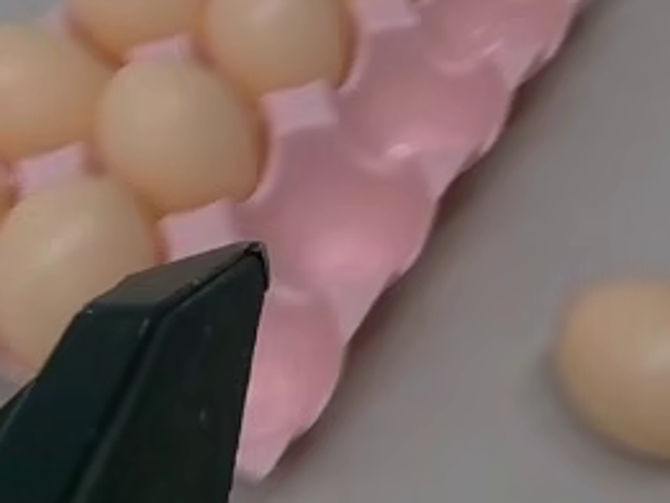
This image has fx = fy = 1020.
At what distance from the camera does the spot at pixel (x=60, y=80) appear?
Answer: Looks like 0.272 metres.
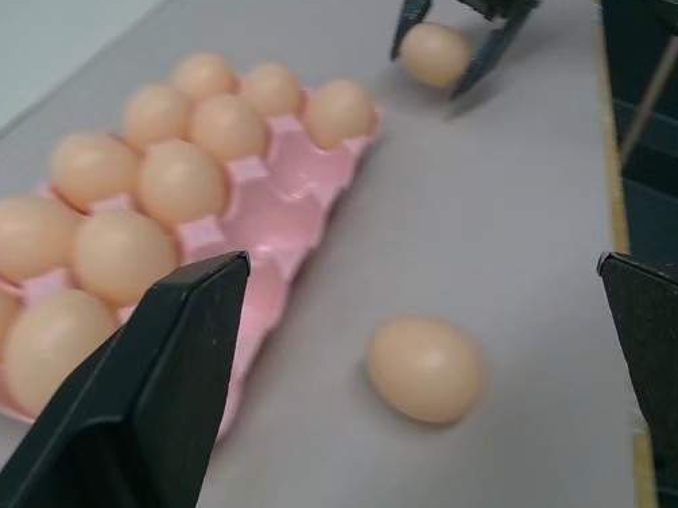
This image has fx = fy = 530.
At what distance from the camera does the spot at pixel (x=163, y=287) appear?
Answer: Looks like 0.080 metres.
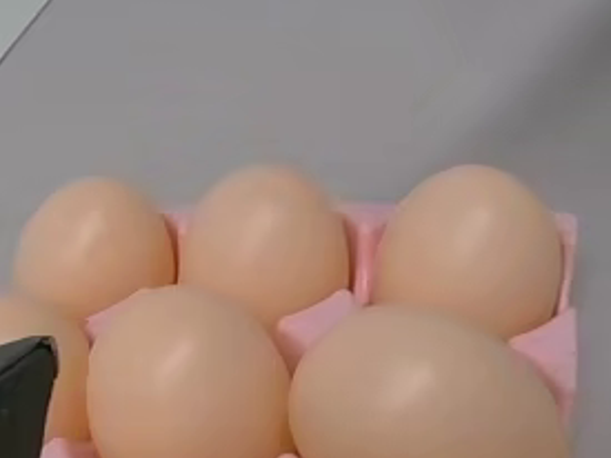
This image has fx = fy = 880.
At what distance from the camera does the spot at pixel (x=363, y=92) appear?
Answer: Looks like 0.309 metres.
